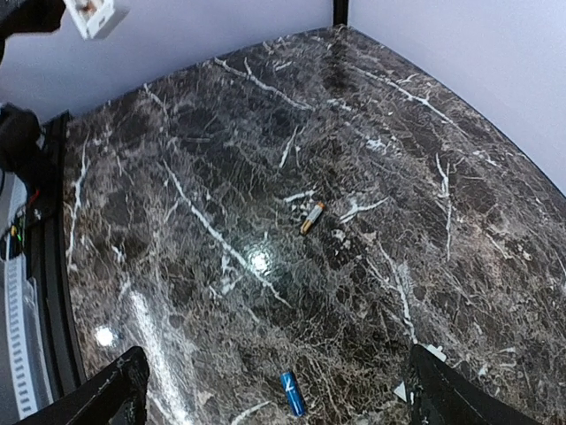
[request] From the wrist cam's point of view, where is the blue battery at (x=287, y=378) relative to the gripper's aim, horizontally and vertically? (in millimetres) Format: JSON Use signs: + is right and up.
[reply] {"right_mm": 11, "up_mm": -158}
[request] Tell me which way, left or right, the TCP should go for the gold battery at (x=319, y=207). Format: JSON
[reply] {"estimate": "right"}
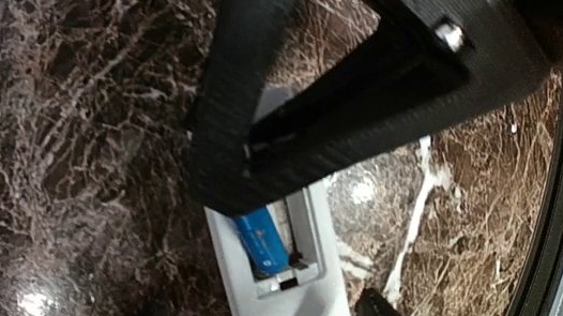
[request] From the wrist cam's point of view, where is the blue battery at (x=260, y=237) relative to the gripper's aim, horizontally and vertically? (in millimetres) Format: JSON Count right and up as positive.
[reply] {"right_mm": -2, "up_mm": 16}
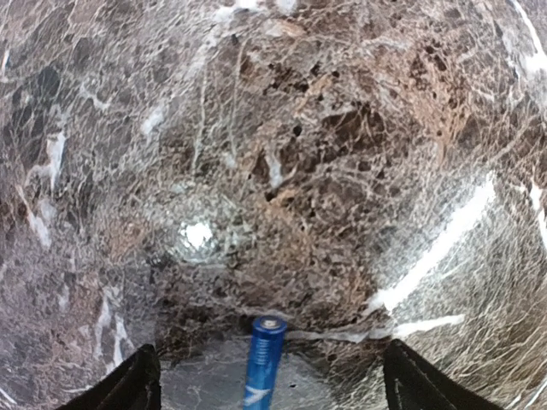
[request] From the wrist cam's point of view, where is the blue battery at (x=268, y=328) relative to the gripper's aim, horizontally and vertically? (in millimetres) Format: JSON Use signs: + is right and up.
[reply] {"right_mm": -2, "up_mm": 14}
